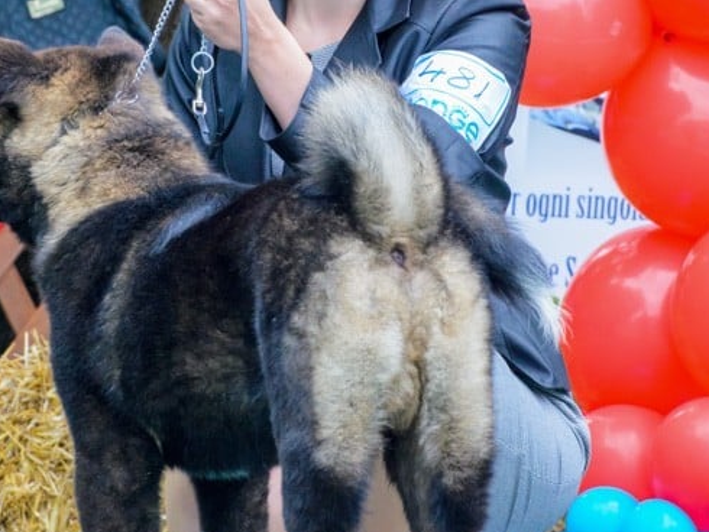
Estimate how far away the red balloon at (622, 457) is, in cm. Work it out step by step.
Edges: (627, 405), (613, 488)
Actual span ≈ 19.4 cm
Span in the image = √((627 - 613)² + (488 - 405)²) = 84 px
Focal length ≈ 4260 px
Distance = focal length × actual span / span in the image = 4260 × 19.4 / 84 = 983.9 cm
